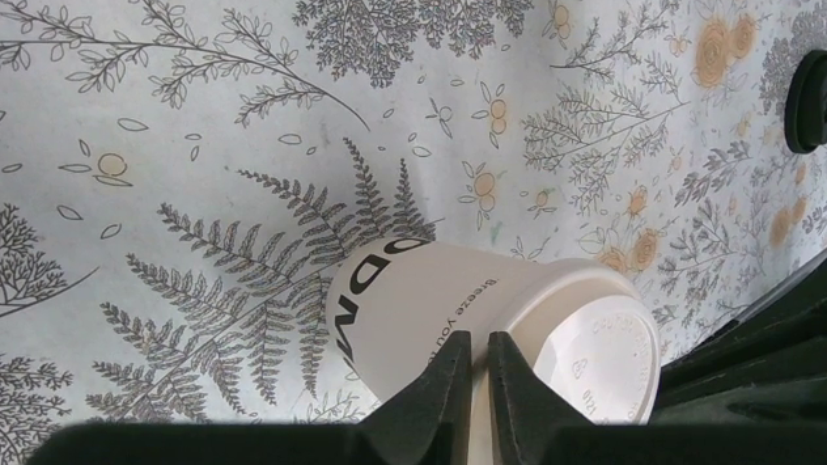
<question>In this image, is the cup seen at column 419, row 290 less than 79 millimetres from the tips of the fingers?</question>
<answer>yes</answer>
